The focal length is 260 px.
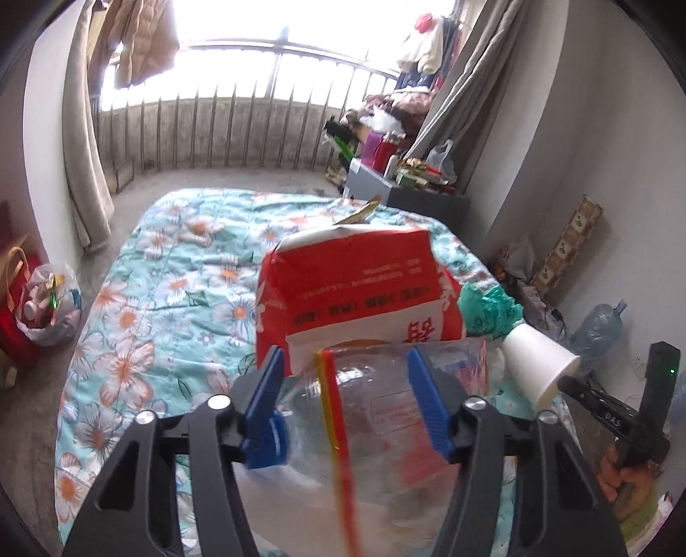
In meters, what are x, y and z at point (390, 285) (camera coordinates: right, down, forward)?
(0.030, -0.002, 0.168)

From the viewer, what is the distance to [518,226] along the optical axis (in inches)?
52.11

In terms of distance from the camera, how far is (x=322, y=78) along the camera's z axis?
163.1cm

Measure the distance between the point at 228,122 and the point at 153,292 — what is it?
2.045 m

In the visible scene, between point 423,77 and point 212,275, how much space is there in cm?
205.4

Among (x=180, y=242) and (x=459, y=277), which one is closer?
(x=180, y=242)

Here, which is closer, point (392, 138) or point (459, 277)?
point (459, 277)

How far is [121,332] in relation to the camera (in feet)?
0.620

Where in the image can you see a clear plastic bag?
(368,411)

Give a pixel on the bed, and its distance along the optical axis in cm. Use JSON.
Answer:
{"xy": [141, 274], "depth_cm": 24.9}

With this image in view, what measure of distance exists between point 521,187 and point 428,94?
2.705ft

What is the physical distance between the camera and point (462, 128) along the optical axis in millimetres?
1164

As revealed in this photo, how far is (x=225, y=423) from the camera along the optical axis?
67 mm

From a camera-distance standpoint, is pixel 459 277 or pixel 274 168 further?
pixel 274 168

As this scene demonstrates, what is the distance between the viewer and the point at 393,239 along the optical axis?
0.166 meters

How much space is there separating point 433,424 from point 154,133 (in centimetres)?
241.1

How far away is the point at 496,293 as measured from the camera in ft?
0.962

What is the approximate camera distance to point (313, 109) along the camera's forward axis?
1.805m

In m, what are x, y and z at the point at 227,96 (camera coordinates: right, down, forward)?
(-0.890, -1.477, 1.482)
